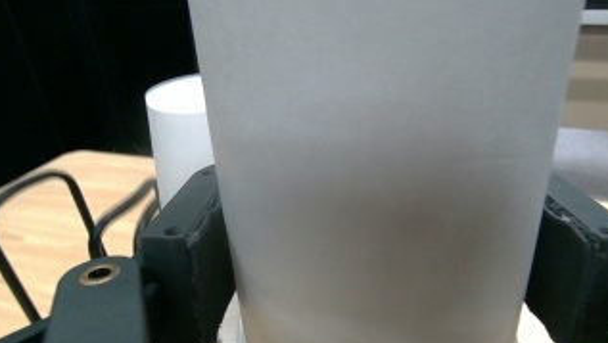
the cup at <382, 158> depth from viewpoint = 5.2 cm
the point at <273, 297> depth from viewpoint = 7.0 cm
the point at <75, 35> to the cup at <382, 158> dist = 154.5 cm
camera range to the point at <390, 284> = 6.0 cm
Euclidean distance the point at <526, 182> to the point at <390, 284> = 2.5 cm
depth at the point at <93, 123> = 145.7 cm
